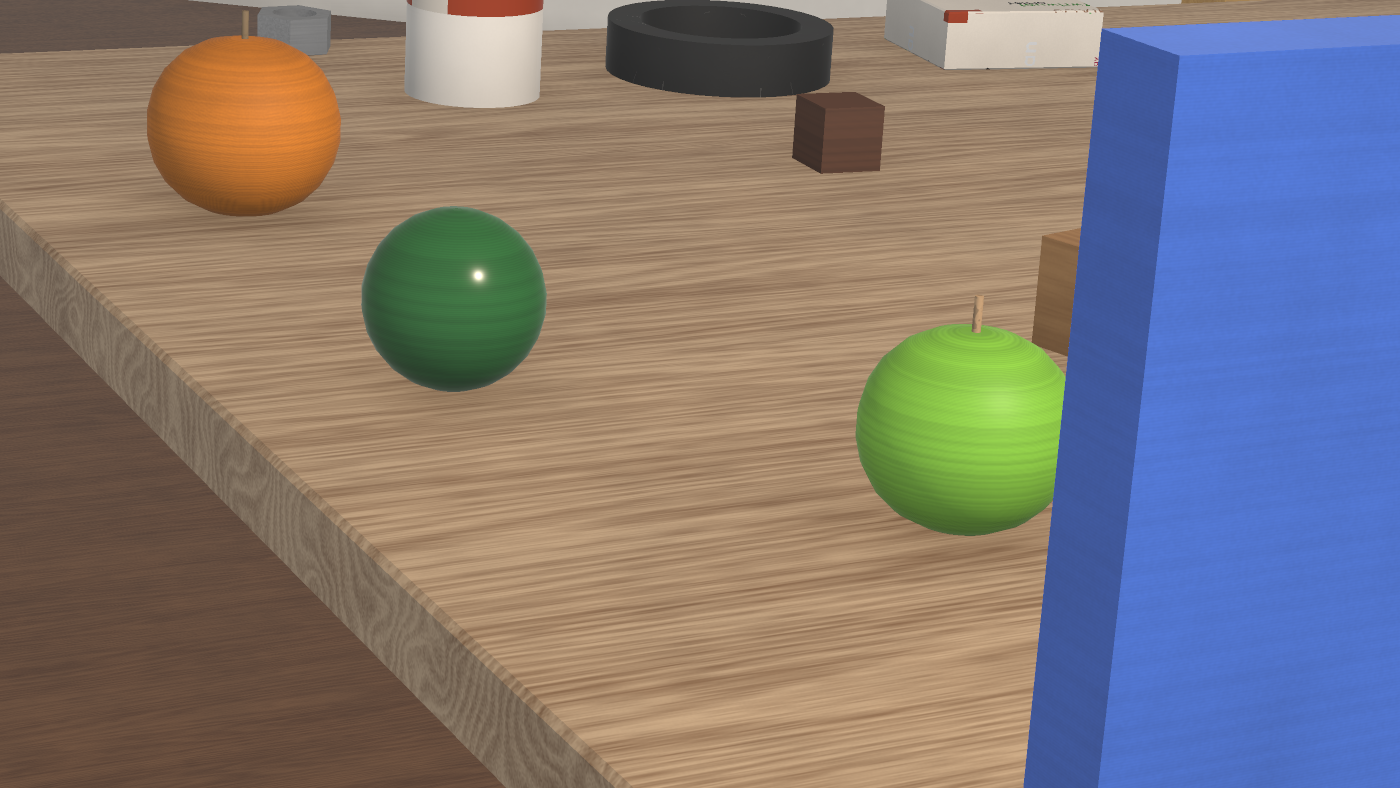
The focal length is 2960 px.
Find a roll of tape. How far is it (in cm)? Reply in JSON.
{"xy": [714, 60], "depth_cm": 132.9}
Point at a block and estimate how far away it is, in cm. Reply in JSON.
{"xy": [838, 132], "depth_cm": 120.5}
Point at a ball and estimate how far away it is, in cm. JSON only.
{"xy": [453, 299], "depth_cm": 87.9}
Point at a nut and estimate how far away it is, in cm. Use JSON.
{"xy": [297, 27], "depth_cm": 135.8}
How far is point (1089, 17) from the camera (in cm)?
143.7
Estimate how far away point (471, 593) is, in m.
0.76
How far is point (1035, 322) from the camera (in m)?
0.99
